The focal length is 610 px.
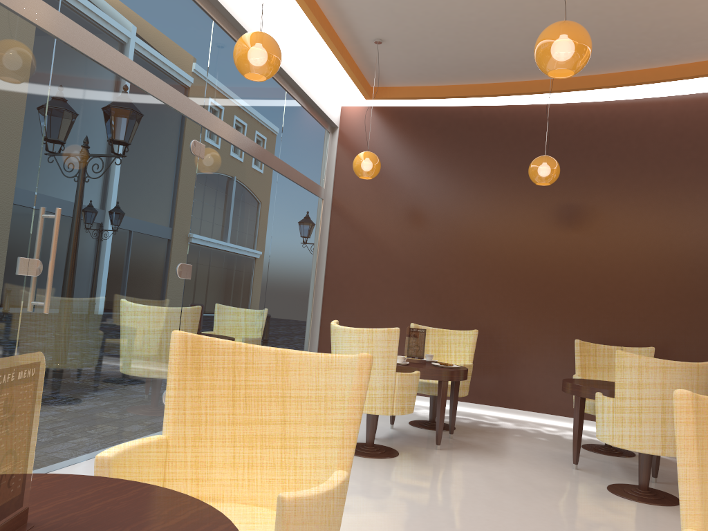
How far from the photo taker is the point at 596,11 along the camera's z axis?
5.56 metres

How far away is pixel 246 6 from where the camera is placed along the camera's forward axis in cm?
544

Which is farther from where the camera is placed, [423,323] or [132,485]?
[423,323]

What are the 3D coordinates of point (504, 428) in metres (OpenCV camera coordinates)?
(1.60, 1.73, 6.51)

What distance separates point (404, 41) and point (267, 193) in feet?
7.19

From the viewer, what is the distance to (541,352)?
7212 mm

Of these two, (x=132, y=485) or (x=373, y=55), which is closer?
(x=132, y=485)

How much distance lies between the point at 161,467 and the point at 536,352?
234 inches

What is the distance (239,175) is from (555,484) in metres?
3.74

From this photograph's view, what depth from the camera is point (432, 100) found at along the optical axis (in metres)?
7.94

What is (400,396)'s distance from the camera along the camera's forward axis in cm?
467

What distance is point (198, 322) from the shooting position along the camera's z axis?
17.1ft

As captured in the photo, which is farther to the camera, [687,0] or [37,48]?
[687,0]

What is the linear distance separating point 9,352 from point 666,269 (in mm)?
6278

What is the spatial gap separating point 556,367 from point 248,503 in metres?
5.76

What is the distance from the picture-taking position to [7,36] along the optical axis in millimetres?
3134

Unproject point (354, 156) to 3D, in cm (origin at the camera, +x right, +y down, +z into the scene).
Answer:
(0, -145, 815)

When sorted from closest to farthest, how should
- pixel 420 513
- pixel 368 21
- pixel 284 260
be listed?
pixel 420 513
pixel 368 21
pixel 284 260

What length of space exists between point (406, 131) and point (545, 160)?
8.25 feet

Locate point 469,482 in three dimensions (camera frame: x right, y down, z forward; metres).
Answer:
(0.81, 1.51, 4.27)

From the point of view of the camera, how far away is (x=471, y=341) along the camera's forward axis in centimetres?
637

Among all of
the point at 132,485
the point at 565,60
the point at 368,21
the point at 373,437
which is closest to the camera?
the point at 132,485

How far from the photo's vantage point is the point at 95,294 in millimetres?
3924
